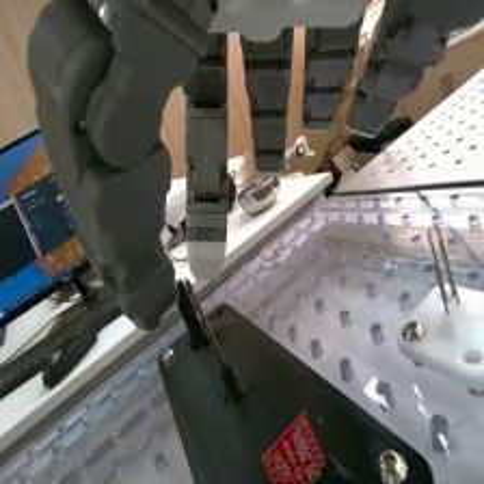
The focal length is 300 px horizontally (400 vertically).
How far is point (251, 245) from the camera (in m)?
0.638
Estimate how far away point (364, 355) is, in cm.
15.2
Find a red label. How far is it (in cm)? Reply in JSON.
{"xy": [297, 456], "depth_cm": 10.0}
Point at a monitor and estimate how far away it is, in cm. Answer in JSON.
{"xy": [42, 253], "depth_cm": 81.2}
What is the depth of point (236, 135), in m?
2.664
